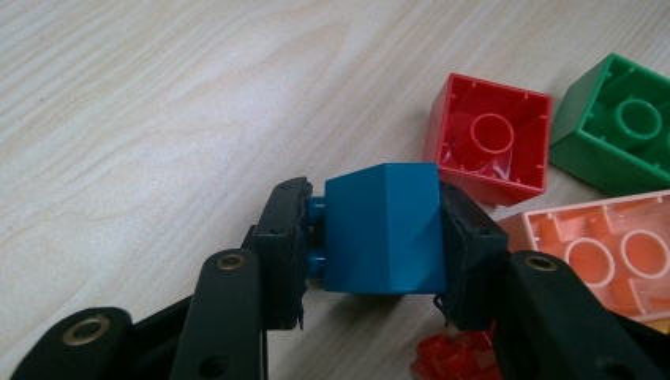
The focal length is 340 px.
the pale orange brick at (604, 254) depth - 92 millimetres
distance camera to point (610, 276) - 90 millimetres
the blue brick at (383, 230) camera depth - 77 millimetres
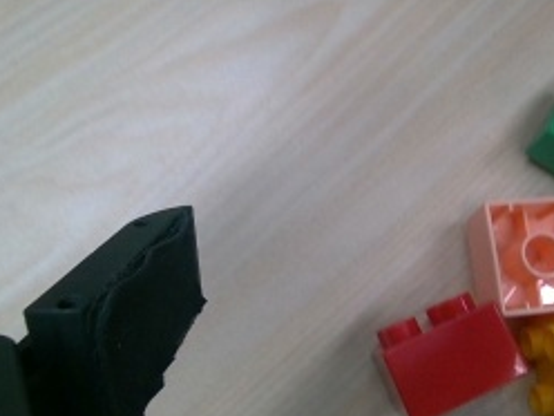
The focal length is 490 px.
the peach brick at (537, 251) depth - 128 millimetres
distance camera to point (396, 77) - 168 millimetres
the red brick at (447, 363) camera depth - 117 millimetres
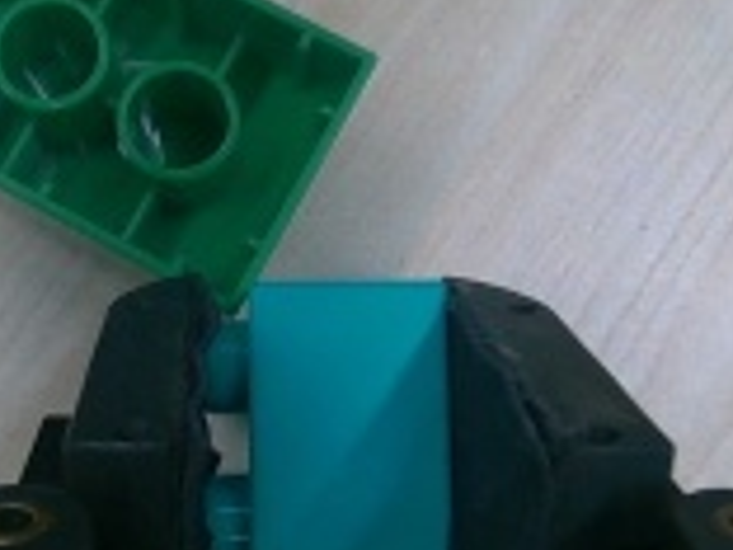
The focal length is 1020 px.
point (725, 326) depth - 137 millimetres
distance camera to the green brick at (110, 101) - 115 millimetres
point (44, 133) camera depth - 114 millimetres
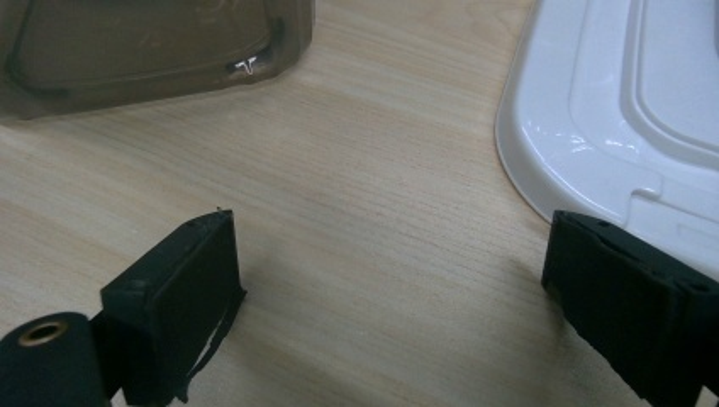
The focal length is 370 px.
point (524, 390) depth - 90 millimetres
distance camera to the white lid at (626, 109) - 120 millimetres
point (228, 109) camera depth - 133 millimetres
